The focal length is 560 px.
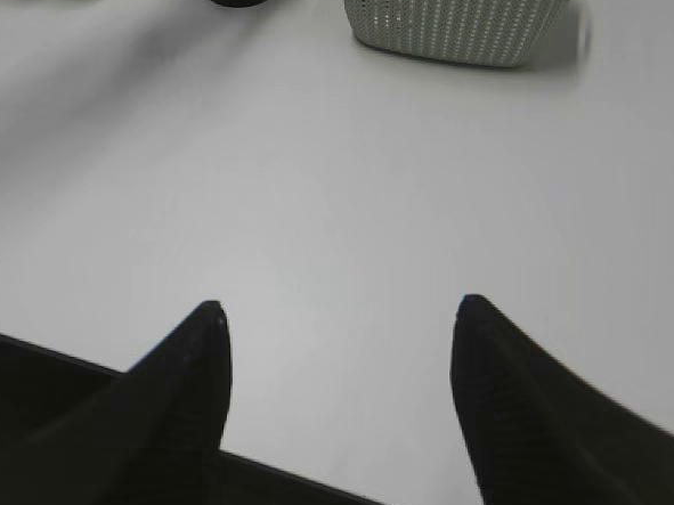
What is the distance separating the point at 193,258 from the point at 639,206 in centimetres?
32.9

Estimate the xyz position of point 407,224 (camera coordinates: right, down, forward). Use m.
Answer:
(0.052, -0.021, 0.410)

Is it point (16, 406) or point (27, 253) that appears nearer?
point (16, 406)

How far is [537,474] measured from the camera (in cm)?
7.8

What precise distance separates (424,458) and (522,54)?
0.350m

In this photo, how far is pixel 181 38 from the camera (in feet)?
1.737

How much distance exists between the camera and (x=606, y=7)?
0.550m

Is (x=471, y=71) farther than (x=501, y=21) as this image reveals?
Yes

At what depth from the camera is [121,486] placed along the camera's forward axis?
66 mm

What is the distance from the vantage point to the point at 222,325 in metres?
0.113

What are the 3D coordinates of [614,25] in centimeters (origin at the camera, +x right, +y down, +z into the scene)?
(27.0, -22.1, 53.4)

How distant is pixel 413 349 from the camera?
14.06 inches

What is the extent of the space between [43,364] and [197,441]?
0.311m

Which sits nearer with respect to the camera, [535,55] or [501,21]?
[501,21]

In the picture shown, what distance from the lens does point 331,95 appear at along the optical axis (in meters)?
0.486

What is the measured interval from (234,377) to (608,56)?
1.435 ft

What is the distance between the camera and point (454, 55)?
49.3 cm

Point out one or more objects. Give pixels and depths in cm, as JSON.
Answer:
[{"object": "basket", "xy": [457, 14], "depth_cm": 45.4}]
